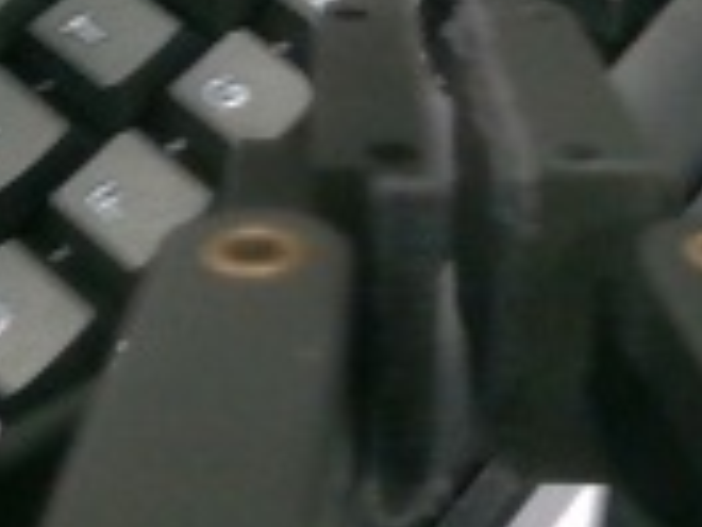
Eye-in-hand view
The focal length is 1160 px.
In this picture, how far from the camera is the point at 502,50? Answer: ~9.2 cm
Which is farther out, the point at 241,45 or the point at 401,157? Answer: the point at 241,45
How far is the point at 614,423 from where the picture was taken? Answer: ~8.1 cm
